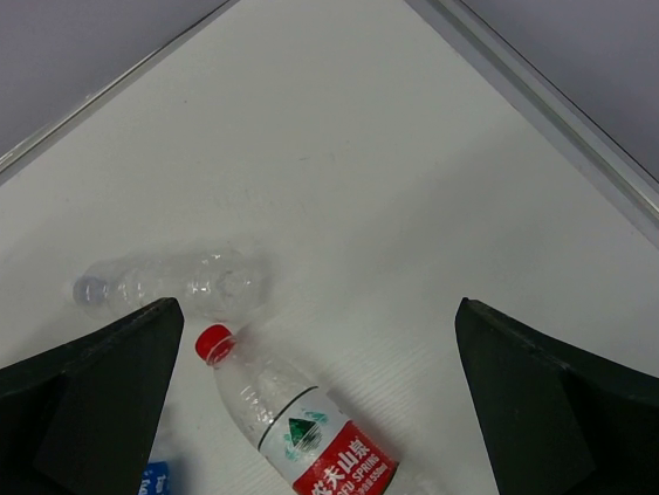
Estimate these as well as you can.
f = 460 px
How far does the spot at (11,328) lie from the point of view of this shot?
Its depth is about 49.7cm.
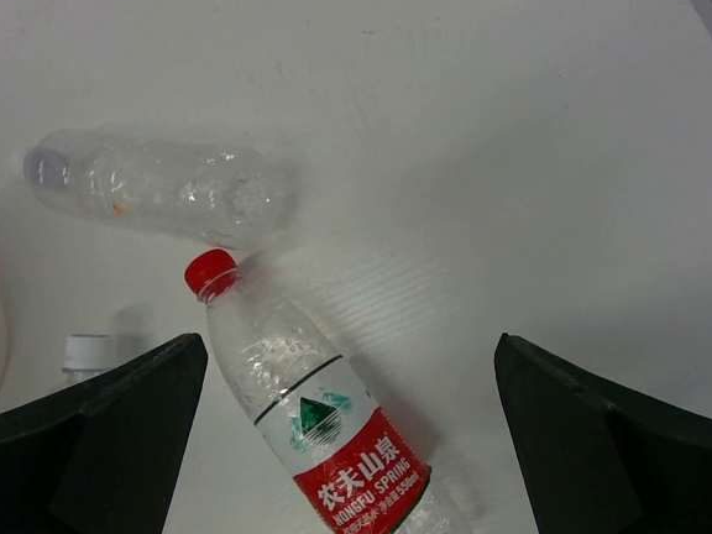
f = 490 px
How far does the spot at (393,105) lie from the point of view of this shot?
Its depth is about 32.0cm.
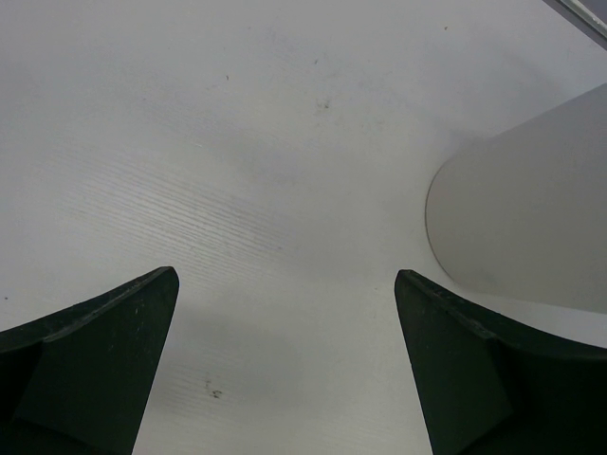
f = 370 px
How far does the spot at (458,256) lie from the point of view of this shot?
Its depth is about 34.3cm.
